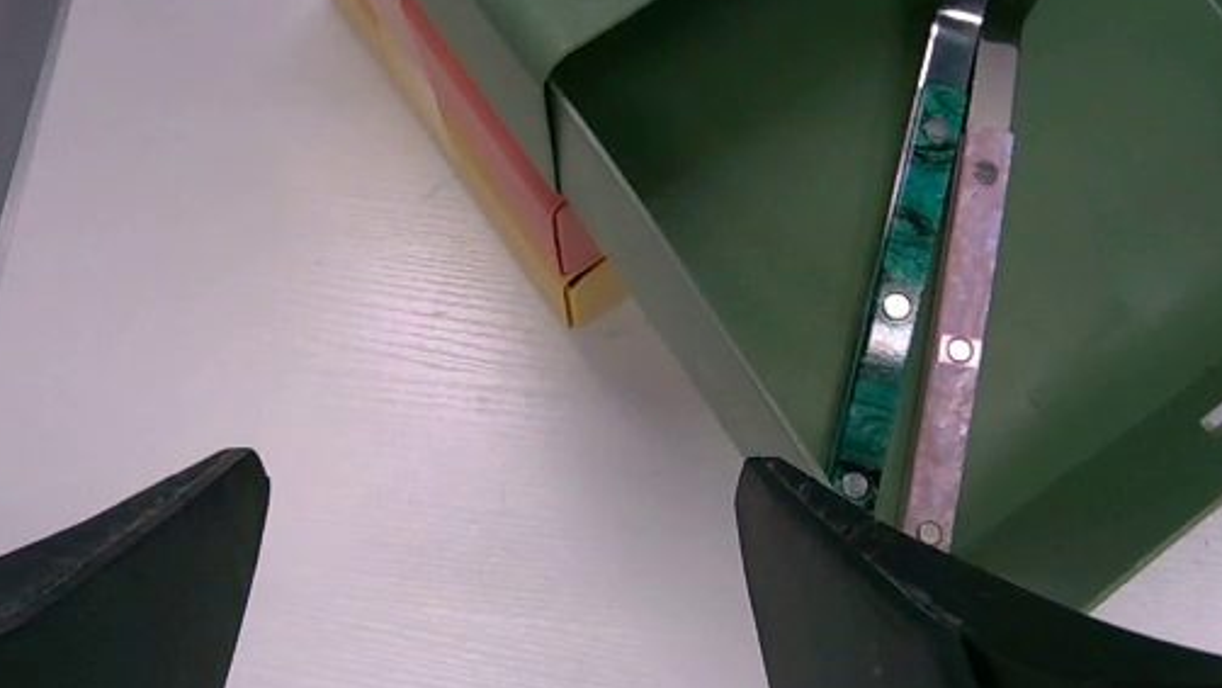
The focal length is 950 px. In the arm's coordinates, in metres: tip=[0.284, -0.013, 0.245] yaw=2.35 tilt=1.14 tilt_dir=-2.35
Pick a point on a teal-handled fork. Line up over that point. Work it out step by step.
Teal-handled fork: at (904, 254)
Spot straight below the gripper: (542, 559)
Gap right in the picture ≈ 0.095 m
Gap up in the picture ≈ 0.065 m
Picture right, in the arm's axes = (cos(yaw), sin(yaw)) = (cos(2.35), sin(2.35)) = (-0.703, 0.711)
Picture up, in the arm's axes = (-sin(yaw), cos(yaw)) = (-0.711, -0.703)
Move = gap right * picture right + gap up * picture up = 0.095 * (-0.703, 0.711) + 0.065 * (-0.711, -0.703) = (-0.113, 0.022) m
New position = tip + move = (0.284, -0.013) + (-0.113, 0.022) = (0.171, 0.009) m
Distance to move = sqrt((-0.113)^2 + 0.022^2) = 0.115 m
Lined up before moving (within 0.02 m)? 0.115 >= 0.02, so no
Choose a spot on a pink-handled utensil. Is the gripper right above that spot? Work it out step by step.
Pink-handled utensil: at (975, 266)
Spot straight below the gripper: (542, 559)
Gap right in the picture ≈ 0.111 m
Gap up in the picture ≈ 0.062 m
Picture right, in the arm's axes = (cos(yaw), sin(yaw)) = (cos(2.35), sin(2.35)) = (-0.703, 0.711)
Picture up, in the arm's axes = (-sin(yaw), cos(yaw)) = (-0.711, -0.703)
Move = gap right * picture right + gap up * picture up = 0.111 * (-0.703, 0.711) + 0.062 * (-0.711, -0.703) = (-0.122, 0.035) m
New position = tip + move = (0.284, -0.013) + (-0.122, 0.035) = (0.162, 0.022) m
Distance to move = sqrt((-0.122)^2 + 0.035^2) = 0.127 m
Lined up (within 0.02 m)? 0.127 >= 0.02, so no
